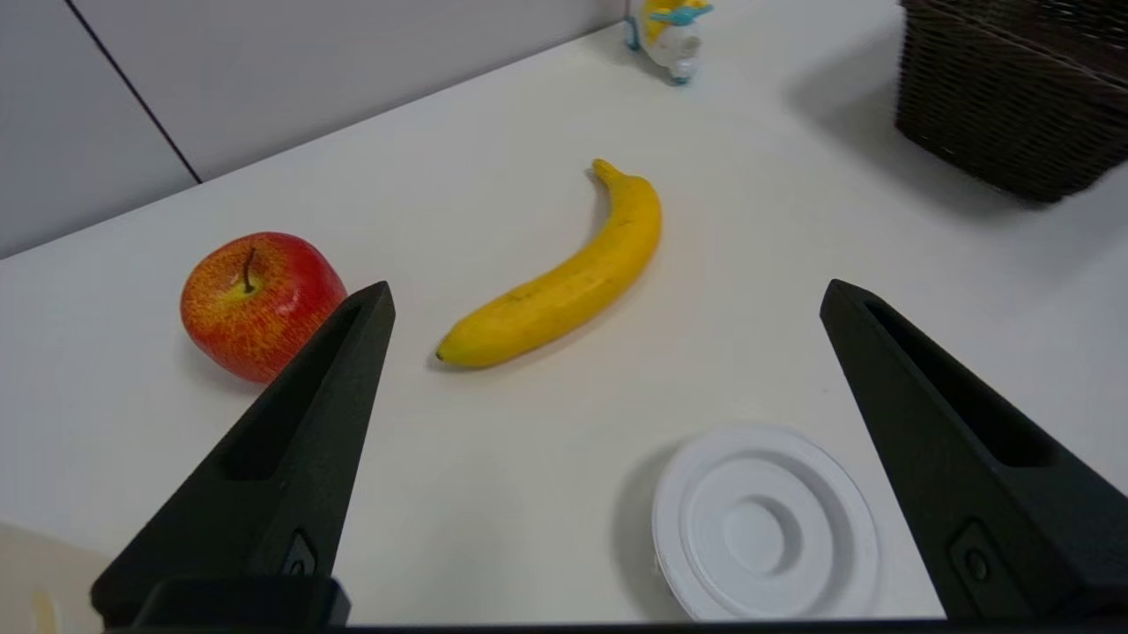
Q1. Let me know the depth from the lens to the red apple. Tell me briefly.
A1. The red apple sits 28.6cm from the camera.

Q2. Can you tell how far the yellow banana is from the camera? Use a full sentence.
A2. In camera coordinates, the yellow banana has a depth of 32.5cm.

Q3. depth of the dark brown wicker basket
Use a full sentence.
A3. The dark brown wicker basket is at a depth of 36.0cm.

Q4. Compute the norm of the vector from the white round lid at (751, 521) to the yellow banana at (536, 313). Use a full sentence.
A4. The distance separating the white round lid at (751, 521) and the yellow banana at (536, 313) is roughly 15.7cm.

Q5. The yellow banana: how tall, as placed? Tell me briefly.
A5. The yellow banana rises 3.7cm from the table.

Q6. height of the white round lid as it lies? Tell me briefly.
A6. As it sits, the white round lid is 3.2cm tall.

